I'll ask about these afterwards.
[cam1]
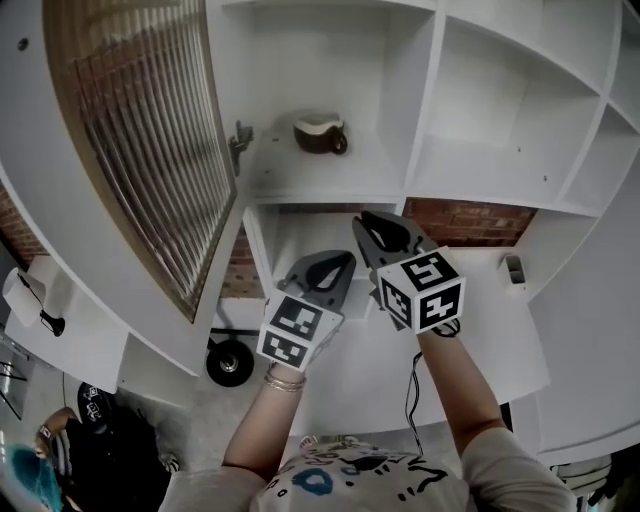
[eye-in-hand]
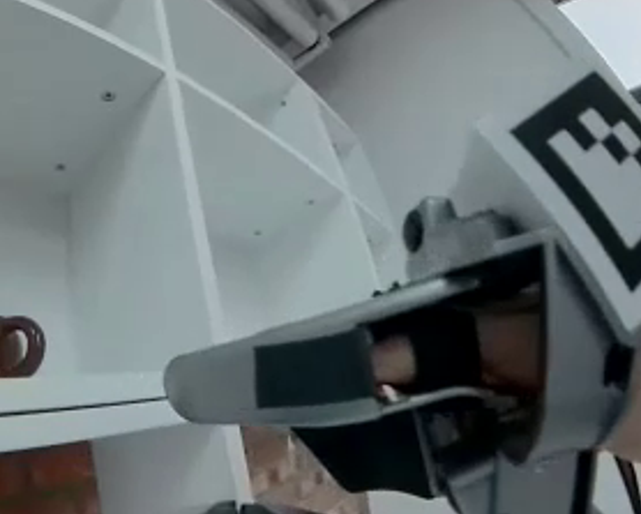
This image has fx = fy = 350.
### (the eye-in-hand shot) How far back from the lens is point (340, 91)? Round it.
150 cm

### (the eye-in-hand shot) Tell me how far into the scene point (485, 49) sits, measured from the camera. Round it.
124 cm

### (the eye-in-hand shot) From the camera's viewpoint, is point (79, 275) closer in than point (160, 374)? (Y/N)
N

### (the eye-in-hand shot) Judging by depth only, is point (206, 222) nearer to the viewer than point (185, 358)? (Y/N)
N

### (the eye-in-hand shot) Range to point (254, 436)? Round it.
62 cm

